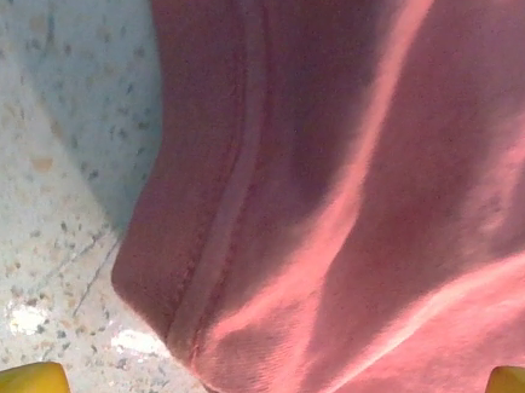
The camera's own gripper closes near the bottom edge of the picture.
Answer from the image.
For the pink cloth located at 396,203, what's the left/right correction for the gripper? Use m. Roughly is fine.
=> Right: 0.03 m.
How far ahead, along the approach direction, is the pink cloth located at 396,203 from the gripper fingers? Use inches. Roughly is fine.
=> 2 in.
